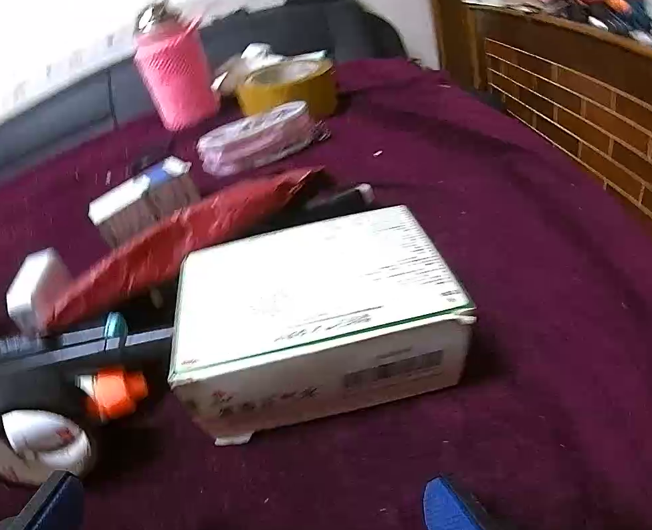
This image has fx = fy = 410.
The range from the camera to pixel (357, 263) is 14.8 cm.
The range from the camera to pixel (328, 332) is 12.5 cm.
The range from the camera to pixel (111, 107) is 126.9 cm.
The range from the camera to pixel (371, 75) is 49.9 cm.
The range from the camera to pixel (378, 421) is 14.2 cm.
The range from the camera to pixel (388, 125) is 36.2 cm.
